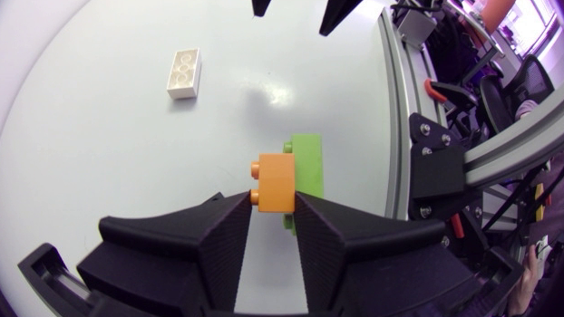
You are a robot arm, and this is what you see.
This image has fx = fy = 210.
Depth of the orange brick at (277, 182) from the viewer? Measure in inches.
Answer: 4.8 inches
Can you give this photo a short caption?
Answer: Robot gripper at work with toy bricks
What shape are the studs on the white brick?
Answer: Round, like short cylinders
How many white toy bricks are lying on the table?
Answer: There is one white toy brick on the table.
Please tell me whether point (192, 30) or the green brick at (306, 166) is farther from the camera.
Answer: point (192, 30)
